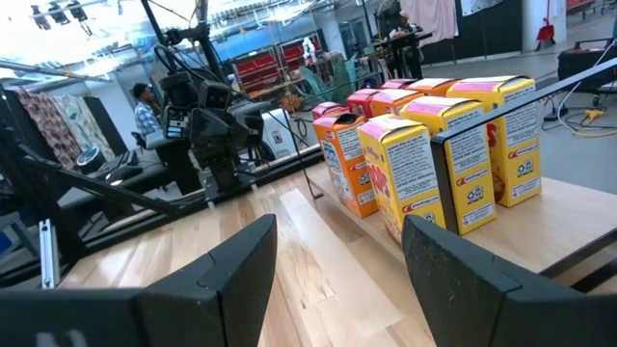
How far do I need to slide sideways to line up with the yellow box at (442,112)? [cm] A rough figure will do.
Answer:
right by 10
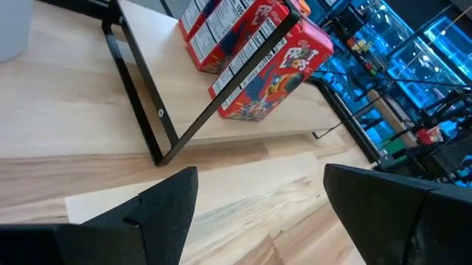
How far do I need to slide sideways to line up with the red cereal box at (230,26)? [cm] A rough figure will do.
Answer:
left by 2
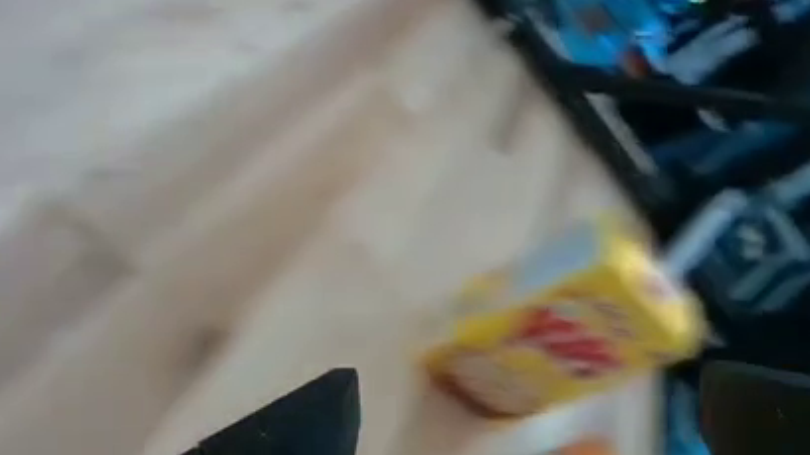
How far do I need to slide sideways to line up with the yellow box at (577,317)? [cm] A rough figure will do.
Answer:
right by 4
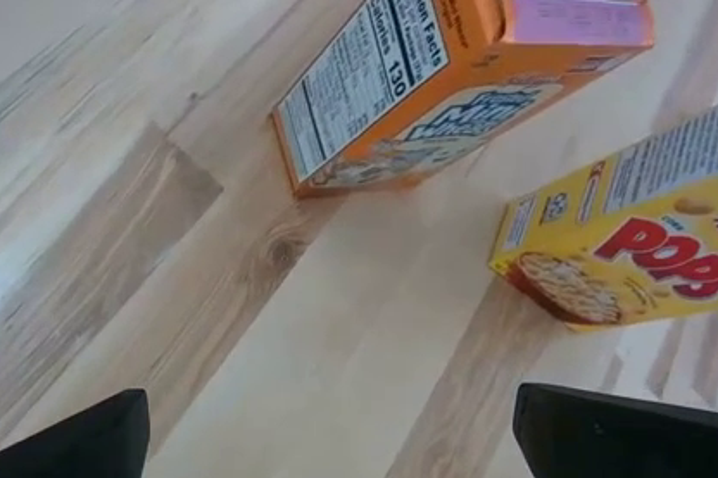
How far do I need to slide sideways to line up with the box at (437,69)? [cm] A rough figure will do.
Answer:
right by 4
